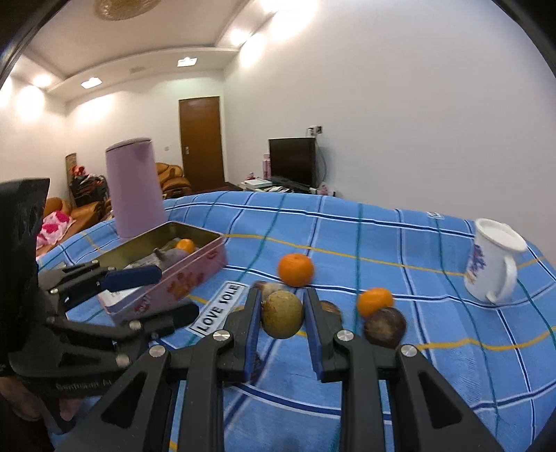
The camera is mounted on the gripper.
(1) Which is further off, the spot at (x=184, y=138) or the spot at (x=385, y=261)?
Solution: spot at (x=184, y=138)
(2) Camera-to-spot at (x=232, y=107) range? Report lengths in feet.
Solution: 11.0
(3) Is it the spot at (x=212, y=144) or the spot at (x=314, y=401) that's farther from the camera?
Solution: spot at (x=212, y=144)
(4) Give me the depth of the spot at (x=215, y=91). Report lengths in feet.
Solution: 11.6
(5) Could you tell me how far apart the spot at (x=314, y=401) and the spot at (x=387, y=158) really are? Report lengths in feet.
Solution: 4.7
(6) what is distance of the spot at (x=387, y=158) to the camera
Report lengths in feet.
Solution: 4.0
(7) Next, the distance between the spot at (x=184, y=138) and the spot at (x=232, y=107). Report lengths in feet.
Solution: 3.8
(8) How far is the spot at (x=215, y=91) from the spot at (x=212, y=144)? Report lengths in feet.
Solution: 3.9
